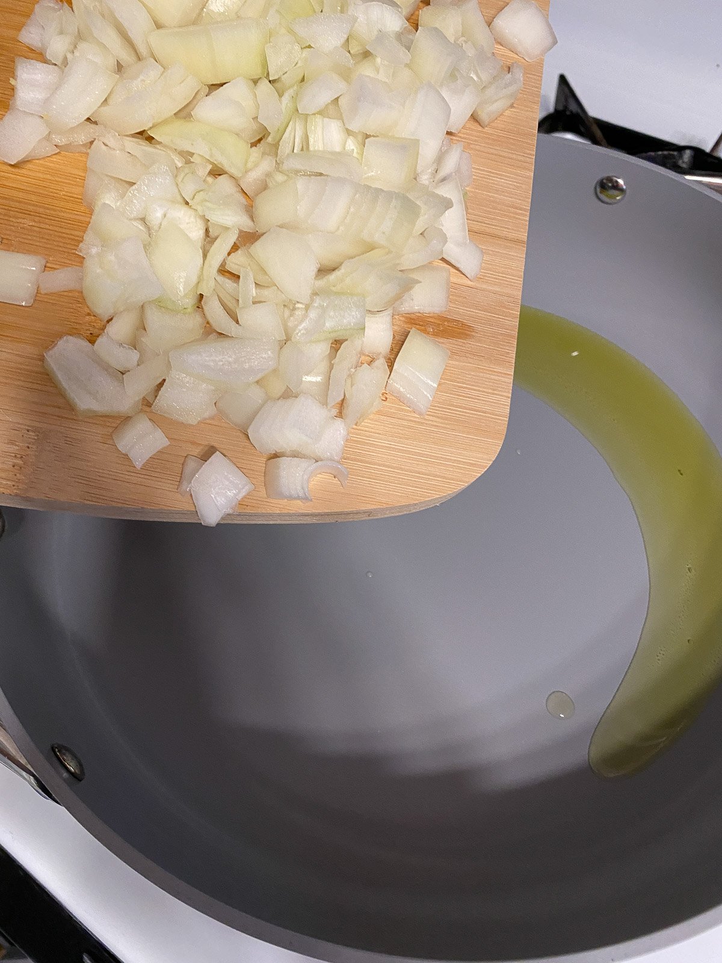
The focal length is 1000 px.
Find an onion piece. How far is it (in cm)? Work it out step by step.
Position in the image: (215, 49)
Edges: (150, 47), (265, 50)
Span in pixels = √((265 - 150)² + (50 - 47)²) = 115 px
True span ≈ 3.0 cm
Distance = focal length × true span / span in pixels = 1000 × 3.0 / 115 = 26.1 cm
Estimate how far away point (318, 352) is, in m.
0.271
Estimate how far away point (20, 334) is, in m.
0.265
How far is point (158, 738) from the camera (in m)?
0.338
